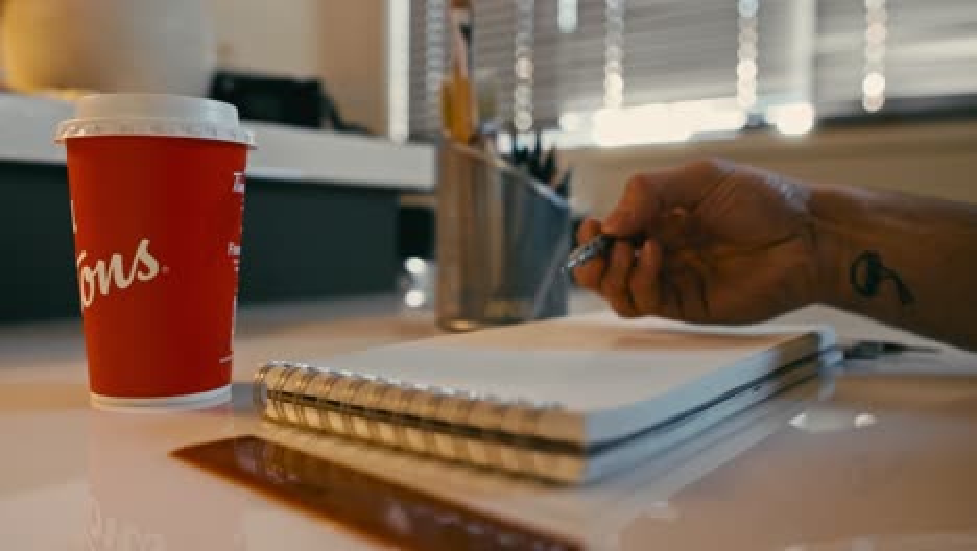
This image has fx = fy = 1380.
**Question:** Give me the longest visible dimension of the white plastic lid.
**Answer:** about 8.6 cm

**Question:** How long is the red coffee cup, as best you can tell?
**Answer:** about 13.8 cm

